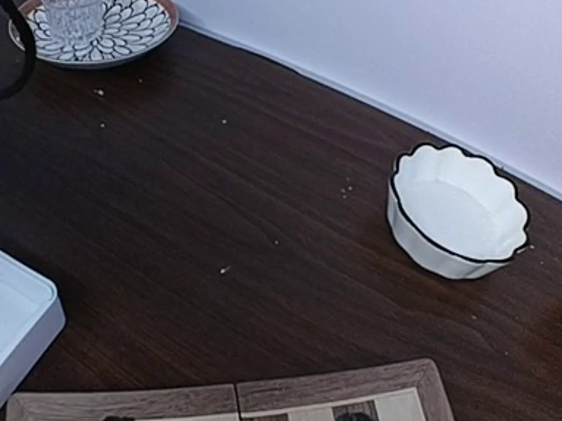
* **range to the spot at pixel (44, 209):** 386 millimeters
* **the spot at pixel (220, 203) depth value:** 427 millimeters
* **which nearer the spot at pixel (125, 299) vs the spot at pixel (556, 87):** The spot at pixel (125, 299)
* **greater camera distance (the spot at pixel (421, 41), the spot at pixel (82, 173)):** The spot at pixel (421, 41)
